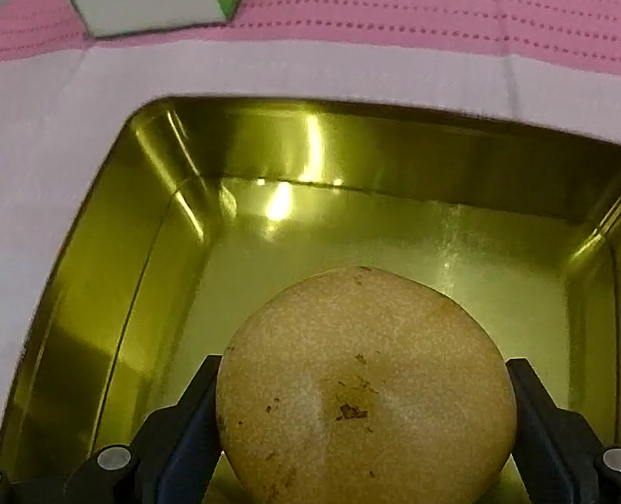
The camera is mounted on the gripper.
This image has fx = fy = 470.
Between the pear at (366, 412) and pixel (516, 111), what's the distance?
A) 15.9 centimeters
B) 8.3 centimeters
A) 15.9 centimeters
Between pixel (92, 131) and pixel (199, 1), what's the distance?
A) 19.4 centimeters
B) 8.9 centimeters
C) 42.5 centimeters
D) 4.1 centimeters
B) 8.9 centimeters
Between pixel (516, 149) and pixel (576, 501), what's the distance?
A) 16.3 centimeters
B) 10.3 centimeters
B) 10.3 centimeters
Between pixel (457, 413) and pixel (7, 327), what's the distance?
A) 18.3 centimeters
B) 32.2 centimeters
A) 18.3 centimeters
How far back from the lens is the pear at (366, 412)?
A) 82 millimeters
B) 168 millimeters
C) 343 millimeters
A) 82 millimeters
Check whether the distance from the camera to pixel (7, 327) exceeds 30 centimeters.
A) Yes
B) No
B) No
